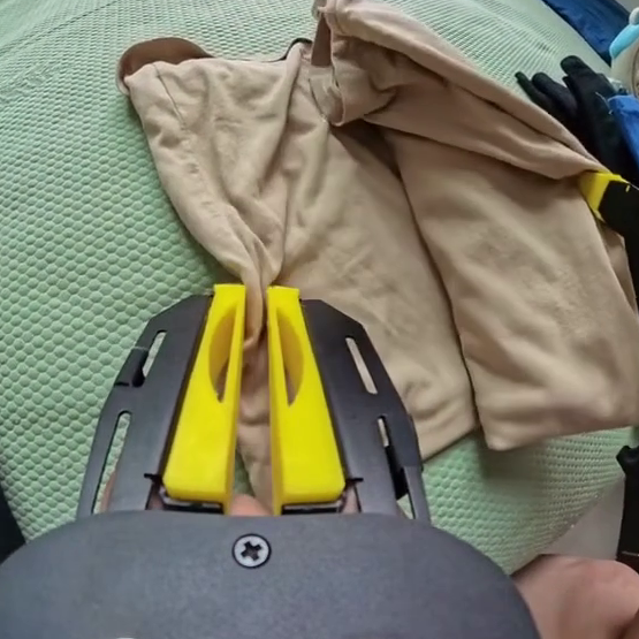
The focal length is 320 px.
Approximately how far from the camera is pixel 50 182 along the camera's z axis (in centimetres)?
14.7

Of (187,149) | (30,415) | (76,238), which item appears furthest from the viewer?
(187,149)

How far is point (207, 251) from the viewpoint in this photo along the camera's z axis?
0.563 ft

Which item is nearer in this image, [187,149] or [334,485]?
[334,485]

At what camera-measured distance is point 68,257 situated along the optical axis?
146 millimetres

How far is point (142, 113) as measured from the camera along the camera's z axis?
0.163 m

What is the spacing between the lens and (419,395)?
19.3cm

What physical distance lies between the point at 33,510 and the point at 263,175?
24.6 centimetres

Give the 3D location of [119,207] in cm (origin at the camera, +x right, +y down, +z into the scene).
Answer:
(-11.8, -6.7, 16.0)

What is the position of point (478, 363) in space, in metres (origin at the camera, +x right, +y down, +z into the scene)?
(0.105, 0.029, 0.200)

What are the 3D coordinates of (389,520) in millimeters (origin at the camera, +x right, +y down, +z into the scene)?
(15, 39, 56)

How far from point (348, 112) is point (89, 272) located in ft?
0.633

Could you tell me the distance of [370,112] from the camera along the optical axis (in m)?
0.193

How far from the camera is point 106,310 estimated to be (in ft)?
0.494

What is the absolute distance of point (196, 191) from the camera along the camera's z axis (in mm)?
165

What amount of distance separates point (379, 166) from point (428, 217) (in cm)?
5.1

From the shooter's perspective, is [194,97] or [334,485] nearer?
[334,485]

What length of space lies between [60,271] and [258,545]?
180 millimetres

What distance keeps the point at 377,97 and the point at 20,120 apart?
27.4 cm

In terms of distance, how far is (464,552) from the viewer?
0.172ft

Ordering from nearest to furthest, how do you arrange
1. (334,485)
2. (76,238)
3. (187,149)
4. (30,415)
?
(334,485)
(30,415)
(76,238)
(187,149)

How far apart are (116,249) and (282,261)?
97 mm

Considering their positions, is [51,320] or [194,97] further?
[194,97]
